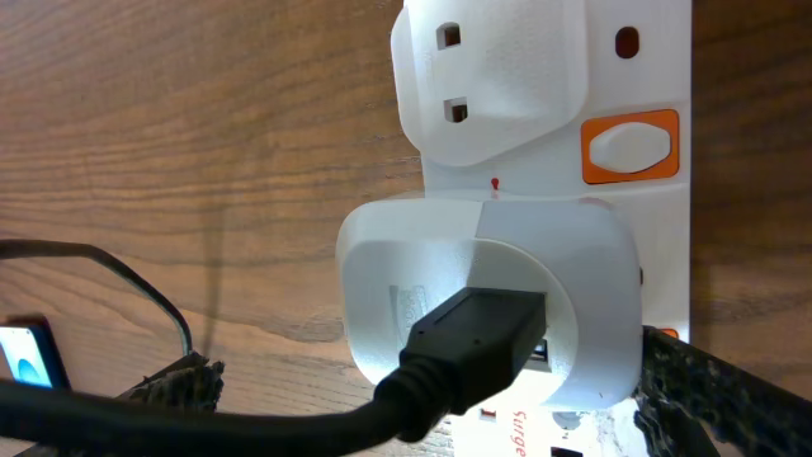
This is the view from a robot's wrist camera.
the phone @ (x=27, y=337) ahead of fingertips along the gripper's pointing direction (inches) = 7
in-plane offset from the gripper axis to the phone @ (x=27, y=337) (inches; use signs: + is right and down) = [-11, 5]
